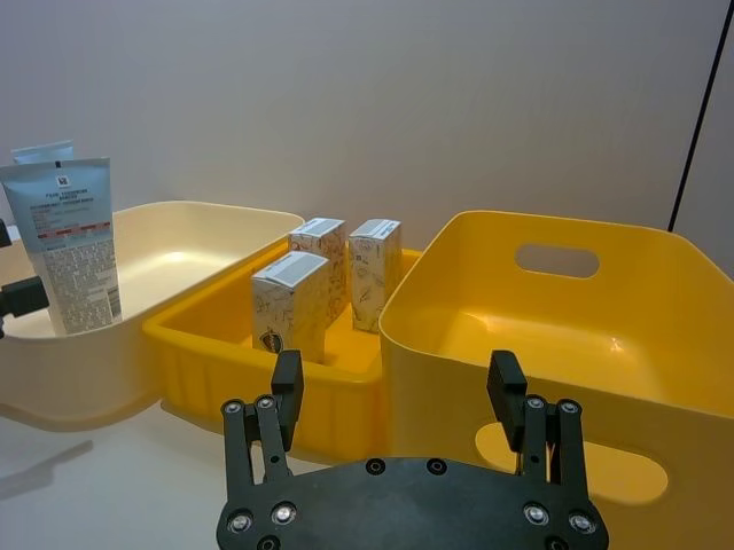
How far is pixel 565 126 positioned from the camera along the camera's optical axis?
0.44 meters

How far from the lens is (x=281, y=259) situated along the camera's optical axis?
0.35 m

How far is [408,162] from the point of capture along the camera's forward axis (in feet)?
1.66

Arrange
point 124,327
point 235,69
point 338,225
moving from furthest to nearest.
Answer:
point 235,69 > point 338,225 > point 124,327

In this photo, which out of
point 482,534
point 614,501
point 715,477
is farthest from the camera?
point 614,501

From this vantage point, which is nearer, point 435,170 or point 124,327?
point 124,327

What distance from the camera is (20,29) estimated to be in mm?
633

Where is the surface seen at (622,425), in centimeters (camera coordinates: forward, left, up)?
(18.3, -10.4, -6.2)

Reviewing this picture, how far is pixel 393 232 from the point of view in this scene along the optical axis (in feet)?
1.42

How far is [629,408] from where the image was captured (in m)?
0.18

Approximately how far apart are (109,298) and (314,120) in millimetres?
293

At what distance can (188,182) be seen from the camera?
0.63 m

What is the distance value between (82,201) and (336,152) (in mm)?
274

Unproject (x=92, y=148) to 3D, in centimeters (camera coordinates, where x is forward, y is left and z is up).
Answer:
(66.7, 41.3, 19.0)

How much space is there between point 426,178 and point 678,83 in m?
0.24

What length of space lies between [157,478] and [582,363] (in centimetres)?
36.0

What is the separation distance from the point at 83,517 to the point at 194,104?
48.4cm

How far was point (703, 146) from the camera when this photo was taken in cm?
40.4

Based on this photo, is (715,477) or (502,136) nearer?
(715,477)

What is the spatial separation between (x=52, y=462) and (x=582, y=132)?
0.51 meters

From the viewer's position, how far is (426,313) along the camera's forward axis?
0.37m

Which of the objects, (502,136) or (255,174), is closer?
(502,136)

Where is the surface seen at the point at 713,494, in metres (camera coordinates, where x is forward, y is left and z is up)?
(0.183, -0.141, -0.090)
